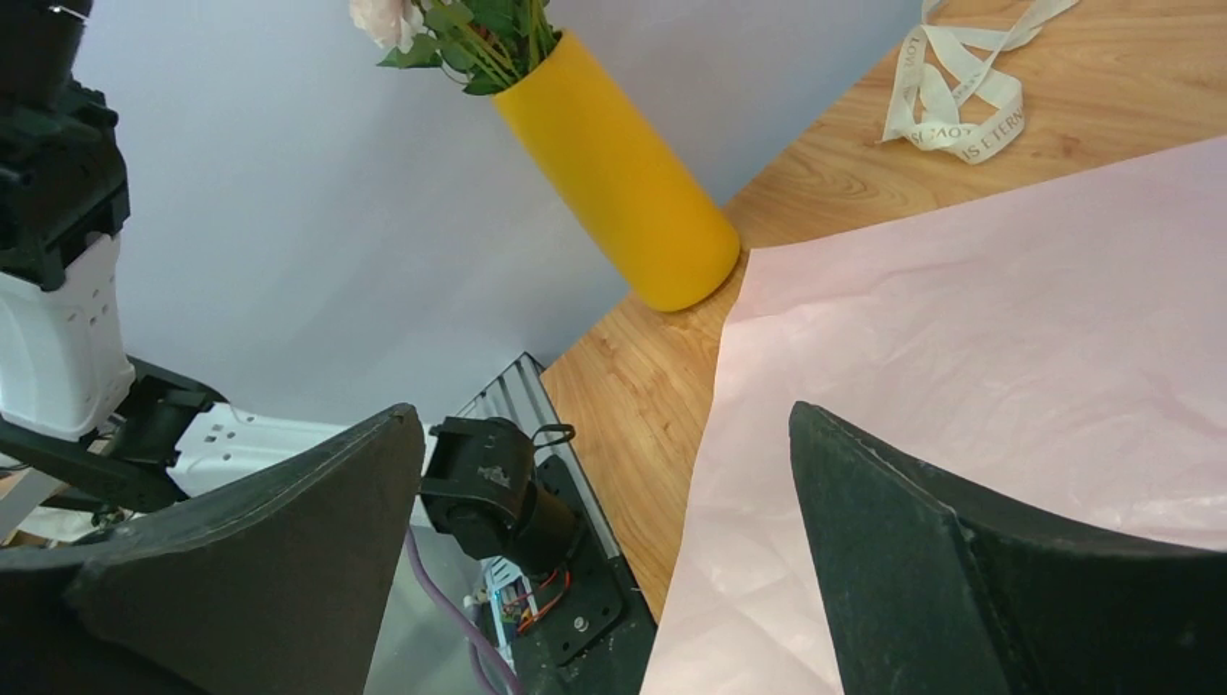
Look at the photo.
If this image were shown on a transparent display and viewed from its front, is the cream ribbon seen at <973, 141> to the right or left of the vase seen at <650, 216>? right
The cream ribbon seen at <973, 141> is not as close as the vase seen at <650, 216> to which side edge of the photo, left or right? left
